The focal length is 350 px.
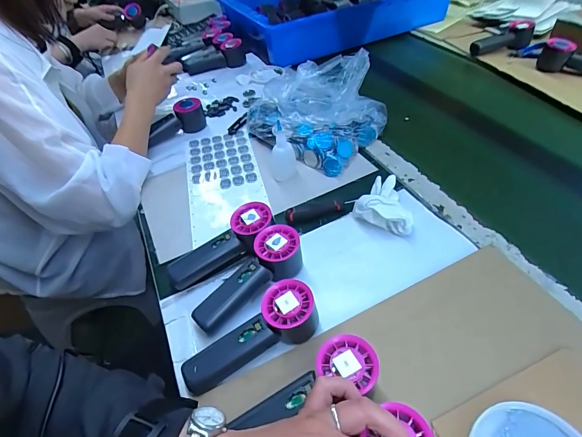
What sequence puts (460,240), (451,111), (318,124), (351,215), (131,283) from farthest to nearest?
(131,283) → (451,111) → (318,124) → (351,215) → (460,240)

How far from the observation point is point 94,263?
0.735m

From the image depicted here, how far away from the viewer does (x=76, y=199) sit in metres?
0.541

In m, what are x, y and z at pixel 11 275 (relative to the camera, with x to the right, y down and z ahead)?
(-0.524, 0.107, 0.658)

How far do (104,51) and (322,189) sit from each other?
1.003 meters

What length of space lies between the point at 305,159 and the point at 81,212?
375mm

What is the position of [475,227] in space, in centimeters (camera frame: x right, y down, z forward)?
(25.8, 1.3, 48.9)

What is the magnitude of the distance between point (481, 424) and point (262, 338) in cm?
21.8

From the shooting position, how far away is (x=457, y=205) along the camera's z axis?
1.691 feet

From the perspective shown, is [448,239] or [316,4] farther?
[316,4]

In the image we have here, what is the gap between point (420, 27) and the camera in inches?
42.28

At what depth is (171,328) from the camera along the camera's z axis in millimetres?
432

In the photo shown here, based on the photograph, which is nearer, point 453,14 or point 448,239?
point 448,239

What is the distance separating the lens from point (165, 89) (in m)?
0.659

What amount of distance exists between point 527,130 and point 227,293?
79.5 centimetres

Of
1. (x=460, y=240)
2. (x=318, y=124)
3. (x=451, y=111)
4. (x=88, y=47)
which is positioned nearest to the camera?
(x=460, y=240)

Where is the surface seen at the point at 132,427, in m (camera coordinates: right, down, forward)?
(-0.122, 0.161, 0.270)

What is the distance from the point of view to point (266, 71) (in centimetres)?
89.3

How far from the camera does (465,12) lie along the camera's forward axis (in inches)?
45.96

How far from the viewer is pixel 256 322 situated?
380mm

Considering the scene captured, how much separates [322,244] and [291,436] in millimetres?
275

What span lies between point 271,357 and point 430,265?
224mm

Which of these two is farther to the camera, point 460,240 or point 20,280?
point 20,280
